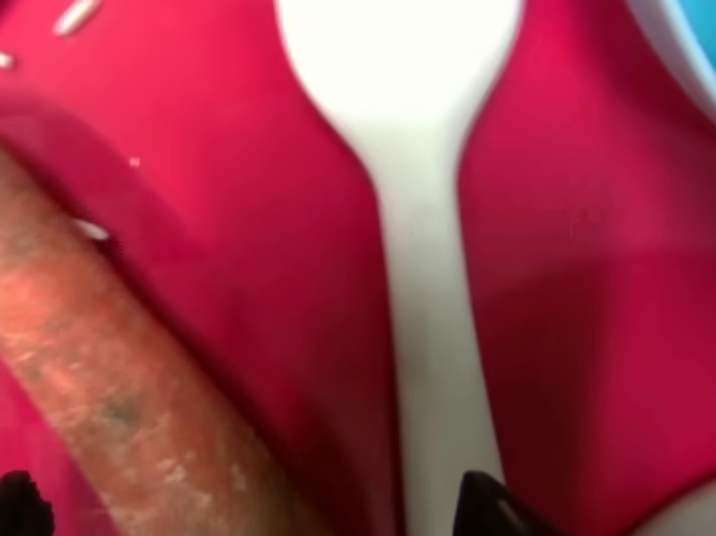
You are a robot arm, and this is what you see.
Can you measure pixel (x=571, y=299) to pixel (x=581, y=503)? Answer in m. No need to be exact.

0.04

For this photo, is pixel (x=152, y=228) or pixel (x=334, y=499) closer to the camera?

pixel (x=152, y=228)

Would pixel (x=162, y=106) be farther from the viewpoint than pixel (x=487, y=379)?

no

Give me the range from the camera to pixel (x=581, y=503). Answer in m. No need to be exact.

0.13

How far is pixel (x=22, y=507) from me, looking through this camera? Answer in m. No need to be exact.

0.08

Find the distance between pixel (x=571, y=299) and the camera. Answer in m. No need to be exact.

0.12

